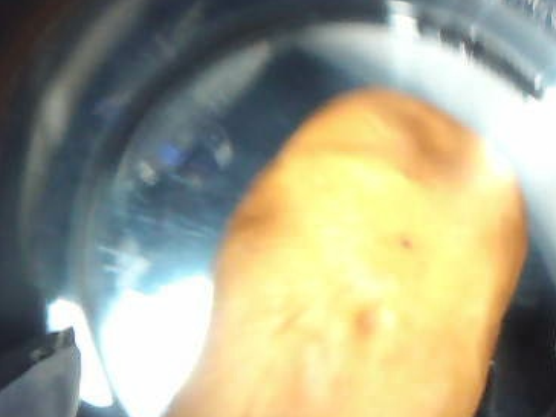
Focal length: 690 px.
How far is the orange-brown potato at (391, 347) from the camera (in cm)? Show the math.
Physical size ≈ 4.9 cm
Edge pixels: (215, 291), (487, 378)
Size in the image = sqrt((487 - 215)^2 + (378 - 291)^2) = 286 px
Depth = focal length * physical size / size in the image = 690 * 4.9 / 286 = 11.8 cm
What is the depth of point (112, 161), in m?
0.18
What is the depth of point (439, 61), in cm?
17.7
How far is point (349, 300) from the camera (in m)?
0.11
